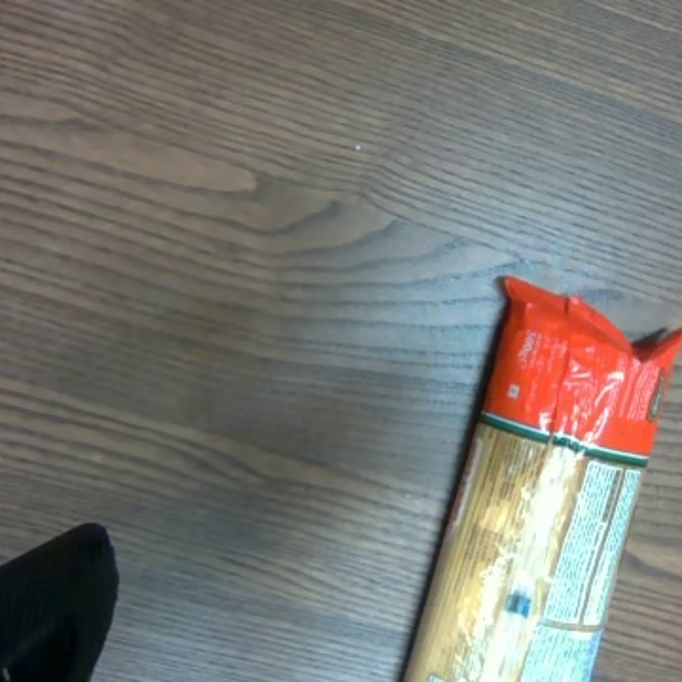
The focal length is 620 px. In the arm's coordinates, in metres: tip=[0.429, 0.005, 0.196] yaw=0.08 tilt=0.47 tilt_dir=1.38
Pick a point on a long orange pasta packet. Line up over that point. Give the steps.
Long orange pasta packet: pixel (512, 622)
Spot straight below the gripper: (367, 412)
Gap right in the picture ≈ 0.064 m
Gap up in the picture ≈ -0.091 m
Picture right, in the arm's axes = (cos(yaw), sin(yaw)) = (cos(0.08), sin(0.08)) = (0.997, 0.080)
Picture up, in the arm's axes = (-sin(yaw), cos(yaw)) = (-0.080, 0.997)
Move = gap right × picture right + gap up × picture up = 0.064 × (0.997, 0.080) + (-0.091) × (-0.080, 0.997) = (0.071, -0.086) m
Target = tip + move = (0.429, 0.005) + (0.071, -0.086) = (0.500, -0.081) m
Distance to move = √(0.071² + (-0.086)²) = 0.112 m
Already lined up (within 0.02 m)? 0.112 ≥ 0.02, so no
